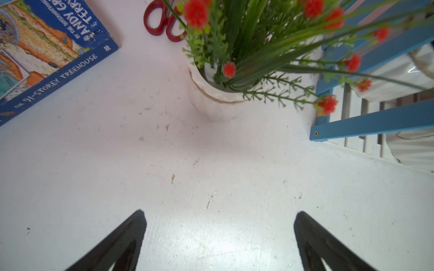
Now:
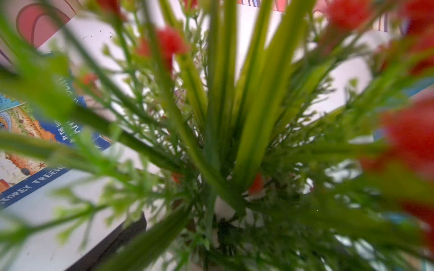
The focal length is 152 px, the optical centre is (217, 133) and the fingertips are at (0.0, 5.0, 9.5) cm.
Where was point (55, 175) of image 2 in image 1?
[78, 72]
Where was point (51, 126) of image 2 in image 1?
[58, 25]
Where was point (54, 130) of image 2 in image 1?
[63, 29]
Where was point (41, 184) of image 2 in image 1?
[66, 79]
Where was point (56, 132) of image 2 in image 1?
[67, 31]
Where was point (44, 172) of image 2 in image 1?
[69, 67]
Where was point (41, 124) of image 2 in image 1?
[46, 22]
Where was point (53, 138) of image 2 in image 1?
[66, 36]
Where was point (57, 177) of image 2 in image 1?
[80, 73]
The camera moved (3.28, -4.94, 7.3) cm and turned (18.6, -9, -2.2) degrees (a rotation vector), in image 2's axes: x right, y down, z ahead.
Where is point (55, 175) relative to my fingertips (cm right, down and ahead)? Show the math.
In image 1: (78, 72)
Lens distortion: small
Without the rotation = (78, 72) rotated by (-18.6, 9, 2.2) degrees = (125, 124)
Disparity in x = 125 - 55 = 70 px
Pixels from centre = 125 - 217 = -92 px
Depth = (focal length · move right - pixels from centre · move ahead) / disparity = (152 · 3.28 - (-92) · 7.3) / 70 = (498.56 - (-671.6)) / 70 = 1170.16 / 70 = 16.7 cm
Right of the camera ≈ -17.9 cm
Down from the camera ≈ 4.4 cm
From the fingertips = (right, down, depth) - fingertips = (-17.9, 4.4, 16.7) - (0.0, 5.0, 9.5) = (-17.9, -0.6, 7.2) cm
Would the fingertips close on that exact spot? no
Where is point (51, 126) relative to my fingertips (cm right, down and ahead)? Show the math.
In image 1: (58, 25)
Lens distortion: small
Without the rotation = (58, 25) rotated by (-18.6, 9, 2.2) degrees = (121, 91)
Disparity in x = 121 - 51 = 70 px
Pixels from centre = 121 - 217 = -96 px
Depth = (focal length · move right - pixels from centre · move ahead) / disparity = (152 · 3.28 - (-96) · 7.3) / 70 = (498.56 - (-700.8)) / 70 = 1199.36 / 70 = 17.1 cm
Right of the camera ≈ -18.8 cm
Down from the camera ≈ -0.7 cm
From the fingertips = (right, down, depth) - fingertips = (-18.8, -0.7, 17.1) - (0.0, 5.0, 9.5) = (-18.8, -5.7, 7.6) cm
Would the fingertips close on that exact spot? no
